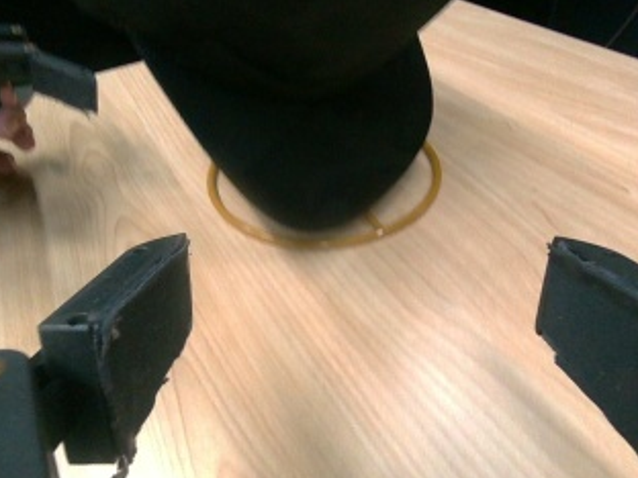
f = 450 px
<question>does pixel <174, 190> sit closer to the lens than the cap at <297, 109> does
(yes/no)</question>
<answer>no</answer>
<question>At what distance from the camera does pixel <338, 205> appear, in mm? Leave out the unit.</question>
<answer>236</answer>
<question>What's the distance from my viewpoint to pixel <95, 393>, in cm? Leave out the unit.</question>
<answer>6.5</answer>
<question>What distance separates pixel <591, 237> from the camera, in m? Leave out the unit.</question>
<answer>0.253</answer>
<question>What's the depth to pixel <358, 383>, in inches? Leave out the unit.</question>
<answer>7.7</answer>
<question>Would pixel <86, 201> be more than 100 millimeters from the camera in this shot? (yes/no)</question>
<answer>yes</answer>
